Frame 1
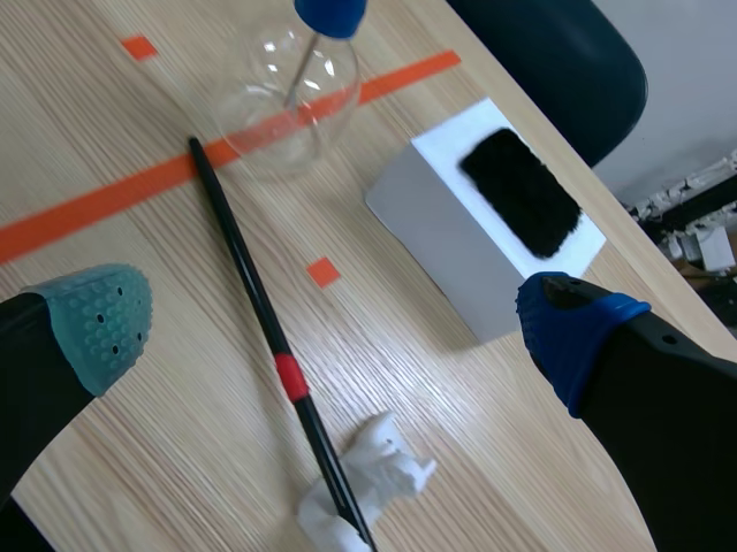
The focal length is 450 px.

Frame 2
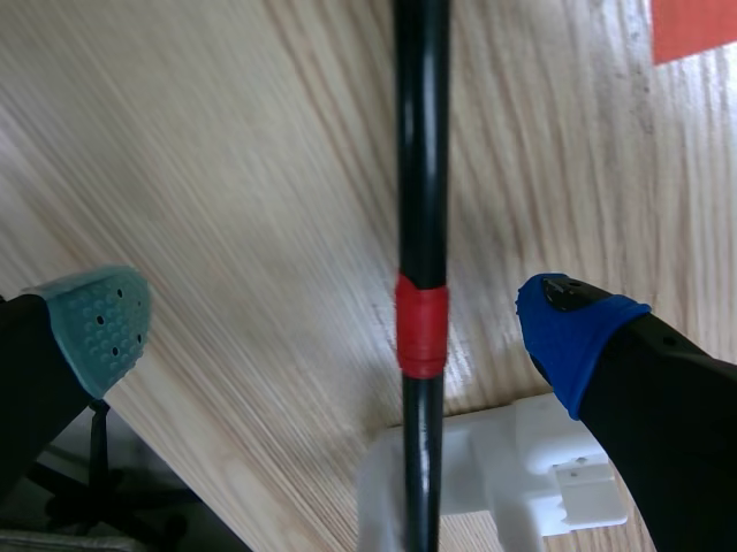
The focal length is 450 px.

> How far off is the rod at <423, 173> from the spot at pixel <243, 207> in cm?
5.9 cm.
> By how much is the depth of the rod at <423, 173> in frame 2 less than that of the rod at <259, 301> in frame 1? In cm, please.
17.7 cm.
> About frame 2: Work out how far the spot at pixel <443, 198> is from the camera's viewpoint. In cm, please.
10.3 cm.
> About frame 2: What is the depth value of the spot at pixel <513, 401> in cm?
16.2 cm.
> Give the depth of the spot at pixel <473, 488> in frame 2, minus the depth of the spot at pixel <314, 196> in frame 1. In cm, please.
-19.3 cm.
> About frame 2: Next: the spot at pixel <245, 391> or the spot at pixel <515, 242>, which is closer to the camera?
The spot at pixel <515, 242>.
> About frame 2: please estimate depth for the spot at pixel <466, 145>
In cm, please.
11.6 cm.
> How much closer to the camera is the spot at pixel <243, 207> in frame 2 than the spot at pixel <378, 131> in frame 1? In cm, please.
27.6 cm.
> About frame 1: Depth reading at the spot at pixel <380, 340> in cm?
32.5 cm.
